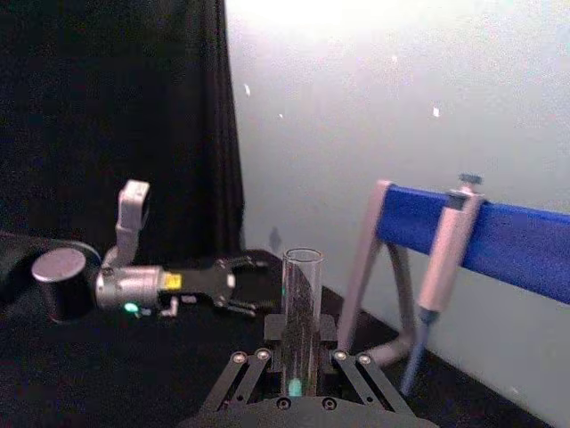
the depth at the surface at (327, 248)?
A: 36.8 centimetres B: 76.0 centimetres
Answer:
B
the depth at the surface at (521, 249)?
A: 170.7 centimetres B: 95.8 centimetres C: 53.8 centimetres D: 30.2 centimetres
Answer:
D
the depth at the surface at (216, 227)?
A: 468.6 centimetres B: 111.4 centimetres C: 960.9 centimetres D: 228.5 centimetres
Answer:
B
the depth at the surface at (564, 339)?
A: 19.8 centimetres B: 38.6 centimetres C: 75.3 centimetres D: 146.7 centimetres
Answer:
B
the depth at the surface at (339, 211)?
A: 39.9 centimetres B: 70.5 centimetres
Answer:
B
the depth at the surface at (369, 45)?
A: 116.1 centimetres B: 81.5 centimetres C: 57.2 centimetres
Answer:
C
